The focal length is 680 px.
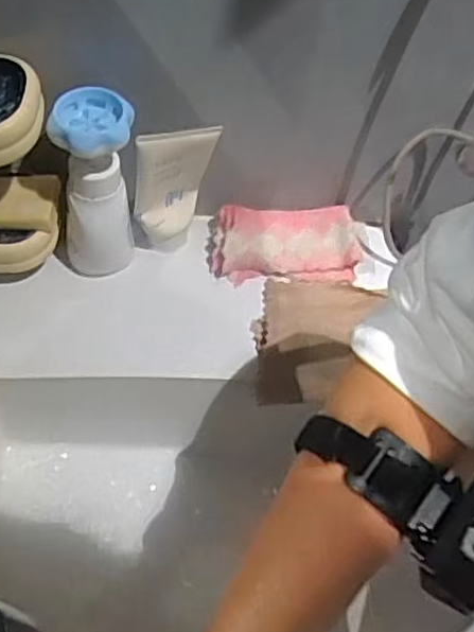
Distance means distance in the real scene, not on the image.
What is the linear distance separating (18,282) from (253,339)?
0.237m

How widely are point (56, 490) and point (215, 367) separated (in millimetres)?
193

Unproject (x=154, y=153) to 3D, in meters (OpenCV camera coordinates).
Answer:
(-0.072, -0.142, 0.580)

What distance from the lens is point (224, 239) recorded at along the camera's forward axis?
68.0cm

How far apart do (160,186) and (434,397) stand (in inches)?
13.20

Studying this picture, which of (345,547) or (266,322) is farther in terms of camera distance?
(266,322)

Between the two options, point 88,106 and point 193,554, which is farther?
point 193,554

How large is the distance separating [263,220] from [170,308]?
0.443 ft

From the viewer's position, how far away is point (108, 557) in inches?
25.01

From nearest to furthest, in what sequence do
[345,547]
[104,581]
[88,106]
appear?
1. [345,547]
2. [88,106]
3. [104,581]

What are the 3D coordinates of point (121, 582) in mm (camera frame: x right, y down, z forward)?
(-102, 227, 626)

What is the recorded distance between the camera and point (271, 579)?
37.4 centimetres

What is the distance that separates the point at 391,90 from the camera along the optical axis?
618 millimetres

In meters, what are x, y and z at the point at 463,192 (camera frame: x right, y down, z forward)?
(0.233, -0.130, 0.726)

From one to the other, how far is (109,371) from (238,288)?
0.154m

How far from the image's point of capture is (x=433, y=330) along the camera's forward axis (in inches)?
15.10

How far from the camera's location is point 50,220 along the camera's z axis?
1.977 ft

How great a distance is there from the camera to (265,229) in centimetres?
69.7

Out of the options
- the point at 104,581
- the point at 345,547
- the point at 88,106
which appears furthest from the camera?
the point at 104,581

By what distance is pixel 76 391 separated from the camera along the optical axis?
0.627 meters

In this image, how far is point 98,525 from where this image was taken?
652mm

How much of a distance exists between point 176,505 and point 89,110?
1.228ft

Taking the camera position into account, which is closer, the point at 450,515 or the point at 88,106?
the point at 450,515
